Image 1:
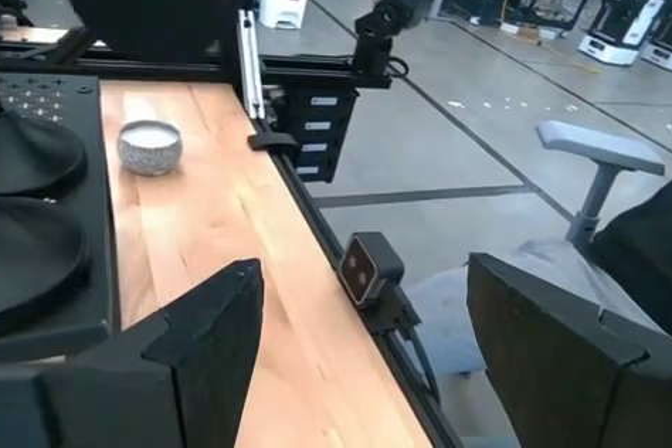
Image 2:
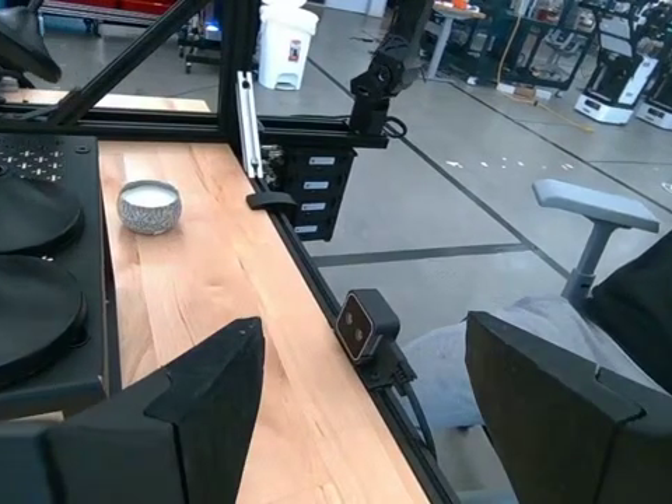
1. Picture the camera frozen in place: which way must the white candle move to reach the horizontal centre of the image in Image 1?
Right.
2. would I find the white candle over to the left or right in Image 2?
Left.
